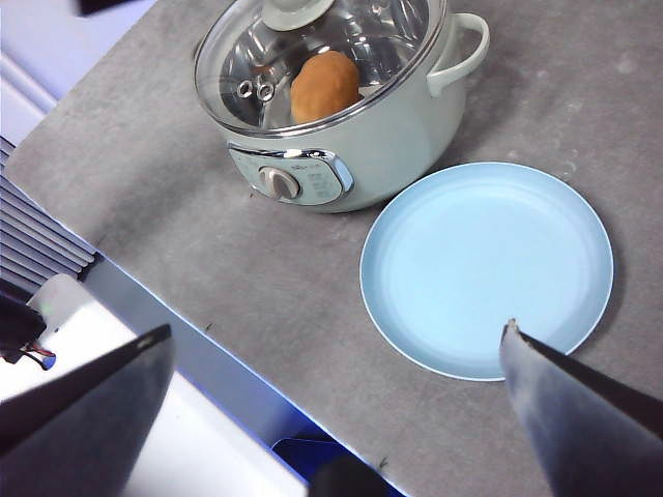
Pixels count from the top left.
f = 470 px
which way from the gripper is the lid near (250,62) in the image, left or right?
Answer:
left
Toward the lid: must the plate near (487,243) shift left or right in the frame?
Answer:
left
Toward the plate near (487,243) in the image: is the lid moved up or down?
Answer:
down
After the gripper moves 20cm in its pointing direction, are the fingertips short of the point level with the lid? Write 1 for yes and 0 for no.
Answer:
1
